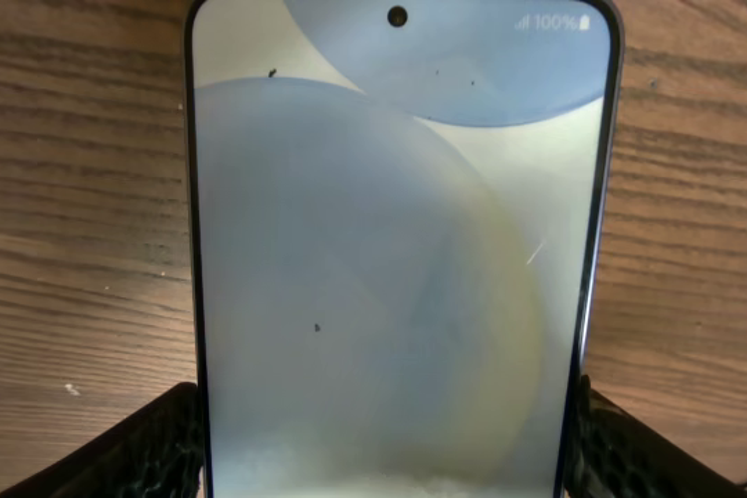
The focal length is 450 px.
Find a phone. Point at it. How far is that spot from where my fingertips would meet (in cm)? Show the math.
Where the fingertips would meet: at (388, 408), depth ≈ 9.5 cm
Phone: at (399, 125), depth ≈ 7.4 cm
Forward = object depth − fingertip depth = 7.4 − 9.5 = -2.1 cm
Right of the fingertips ≈ 0.2 cm
Down from the fingertips ≈ -5.4 cm
Total distance = √(forward² + right² + down²) = √((-2.1)² + 0.2² + (-5.4)²) = 5.8 cm
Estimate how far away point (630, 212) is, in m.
0.160
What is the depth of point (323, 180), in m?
0.076
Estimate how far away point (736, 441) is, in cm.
29.1
